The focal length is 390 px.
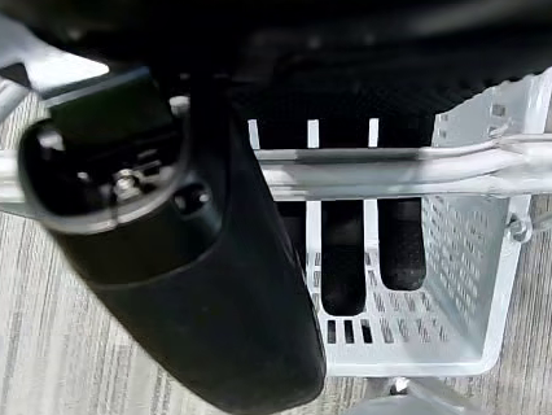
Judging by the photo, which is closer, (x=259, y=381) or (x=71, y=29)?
(x=71, y=29)

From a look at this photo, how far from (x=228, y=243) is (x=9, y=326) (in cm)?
88.8

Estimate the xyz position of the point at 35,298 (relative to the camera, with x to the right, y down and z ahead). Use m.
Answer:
(-0.442, 0.172, 0.767)

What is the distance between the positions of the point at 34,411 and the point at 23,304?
19.5 centimetres

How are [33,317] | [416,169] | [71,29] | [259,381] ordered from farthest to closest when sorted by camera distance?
[33,317] > [416,169] > [259,381] > [71,29]

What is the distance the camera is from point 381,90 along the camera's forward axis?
0.07 metres

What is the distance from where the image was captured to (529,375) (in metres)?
0.54

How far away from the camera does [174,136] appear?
0.06m

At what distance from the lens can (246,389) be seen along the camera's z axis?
0.07 meters

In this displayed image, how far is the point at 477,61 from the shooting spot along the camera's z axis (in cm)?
5.6

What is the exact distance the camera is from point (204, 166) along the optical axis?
55mm

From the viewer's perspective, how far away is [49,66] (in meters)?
0.06

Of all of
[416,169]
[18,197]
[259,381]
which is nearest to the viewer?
[259,381]

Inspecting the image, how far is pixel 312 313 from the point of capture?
7.9 centimetres

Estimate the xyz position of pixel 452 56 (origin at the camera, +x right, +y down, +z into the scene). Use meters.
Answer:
(0.025, -0.021, 0.055)

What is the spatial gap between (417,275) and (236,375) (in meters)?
0.07

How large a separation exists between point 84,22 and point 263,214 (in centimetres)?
3.3

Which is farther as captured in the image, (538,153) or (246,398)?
(538,153)

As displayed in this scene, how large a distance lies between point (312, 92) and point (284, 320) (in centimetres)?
4.0

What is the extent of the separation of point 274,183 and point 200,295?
0.05 metres

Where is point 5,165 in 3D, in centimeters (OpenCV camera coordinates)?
(-8.5, -1.3, 13.7)

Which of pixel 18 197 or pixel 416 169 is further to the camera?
pixel 18 197

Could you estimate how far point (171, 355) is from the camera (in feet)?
0.22
